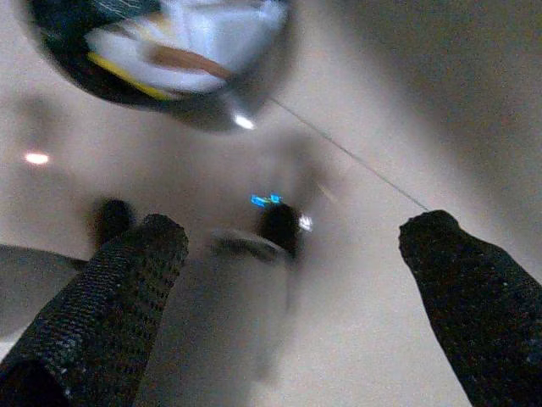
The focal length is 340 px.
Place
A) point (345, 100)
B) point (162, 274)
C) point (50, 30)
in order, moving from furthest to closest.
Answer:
point (345, 100), point (50, 30), point (162, 274)

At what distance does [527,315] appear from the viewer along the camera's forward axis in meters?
0.061

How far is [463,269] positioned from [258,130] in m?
0.502

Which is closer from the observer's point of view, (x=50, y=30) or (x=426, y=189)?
(x=50, y=30)

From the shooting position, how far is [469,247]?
0.078 metres

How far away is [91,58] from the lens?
359 mm

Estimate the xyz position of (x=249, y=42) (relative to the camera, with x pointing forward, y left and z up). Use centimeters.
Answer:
(37.4, 2.5, 17.0)

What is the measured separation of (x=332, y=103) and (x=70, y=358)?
0.536m

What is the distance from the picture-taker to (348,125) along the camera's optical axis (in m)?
0.547

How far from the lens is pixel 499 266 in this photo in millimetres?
70

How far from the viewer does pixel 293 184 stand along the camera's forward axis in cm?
56.2

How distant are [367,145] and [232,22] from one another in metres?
0.287

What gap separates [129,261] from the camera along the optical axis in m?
0.074

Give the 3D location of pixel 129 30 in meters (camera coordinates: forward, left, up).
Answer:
(0.369, 0.154, 0.181)

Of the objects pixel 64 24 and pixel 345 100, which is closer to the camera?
pixel 64 24

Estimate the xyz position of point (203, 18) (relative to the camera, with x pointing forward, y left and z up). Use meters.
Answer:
(0.355, 0.071, 0.188)

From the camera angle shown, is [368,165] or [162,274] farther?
[368,165]

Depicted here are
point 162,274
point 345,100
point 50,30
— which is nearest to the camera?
point 162,274

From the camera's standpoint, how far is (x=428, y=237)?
9.2 centimetres

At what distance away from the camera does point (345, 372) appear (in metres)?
0.563

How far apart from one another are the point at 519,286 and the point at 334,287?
1.679 feet

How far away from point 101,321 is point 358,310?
0.547 m

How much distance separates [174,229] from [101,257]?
0.024m
